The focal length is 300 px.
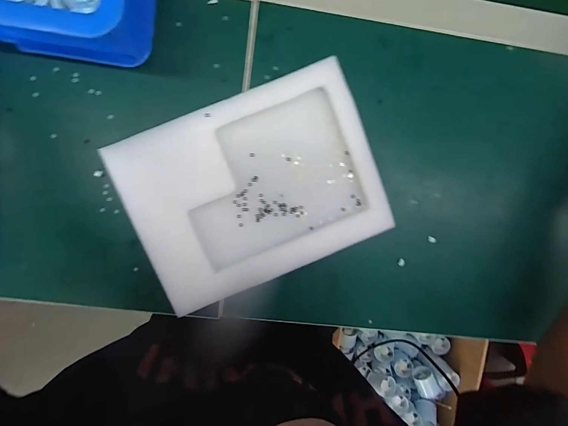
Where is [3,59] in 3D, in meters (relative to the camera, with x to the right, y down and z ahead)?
(-0.278, -0.152, 0.299)

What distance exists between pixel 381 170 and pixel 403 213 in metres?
0.056

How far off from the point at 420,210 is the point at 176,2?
0.349 meters

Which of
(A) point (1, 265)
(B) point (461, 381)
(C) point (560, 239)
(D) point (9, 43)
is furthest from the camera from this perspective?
(B) point (461, 381)

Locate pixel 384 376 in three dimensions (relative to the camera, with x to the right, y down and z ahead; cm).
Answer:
(26.0, 42.3, 77.8)

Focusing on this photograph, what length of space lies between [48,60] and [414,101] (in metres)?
0.396

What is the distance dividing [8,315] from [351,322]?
1.273 m

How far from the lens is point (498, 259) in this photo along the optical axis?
401 millimetres

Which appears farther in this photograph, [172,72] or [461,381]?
[461,381]

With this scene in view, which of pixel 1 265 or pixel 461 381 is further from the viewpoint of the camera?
pixel 461 381

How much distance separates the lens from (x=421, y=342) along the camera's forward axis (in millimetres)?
838

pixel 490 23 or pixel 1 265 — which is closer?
pixel 1 265

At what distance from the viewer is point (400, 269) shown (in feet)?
1.180

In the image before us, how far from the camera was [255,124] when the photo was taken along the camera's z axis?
0.311m

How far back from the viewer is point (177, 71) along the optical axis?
32.0 cm

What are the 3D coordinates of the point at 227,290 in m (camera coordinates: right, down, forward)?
(-0.060, 0.083, 0.323)

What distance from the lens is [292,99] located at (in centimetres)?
30.8

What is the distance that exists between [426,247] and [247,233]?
0.213m

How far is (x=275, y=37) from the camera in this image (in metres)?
0.324

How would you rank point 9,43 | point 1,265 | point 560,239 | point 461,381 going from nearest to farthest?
point 9,43
point 1,265
point 560,239
point 461,381

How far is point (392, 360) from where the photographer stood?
81.8 cm

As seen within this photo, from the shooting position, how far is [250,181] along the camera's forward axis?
1.061 ft

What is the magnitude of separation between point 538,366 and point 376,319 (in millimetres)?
179
